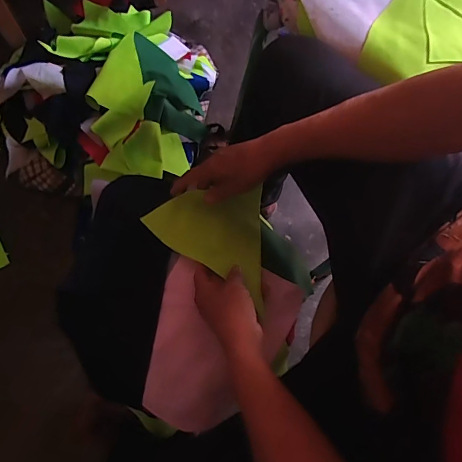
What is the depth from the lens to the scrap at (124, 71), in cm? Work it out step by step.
Opposite edges: (133, 34), (95, 102)
Real size across the line of sight: about 14.5 cm
Size in pixels = sqrt((133 - 95)^2 + (102 - 34)^2) = 78 px
Focal length: about 390 px
Distance from the camera = focal length * real size / size in pixels = 390 * 14.5 / 78 = 72.5 cm
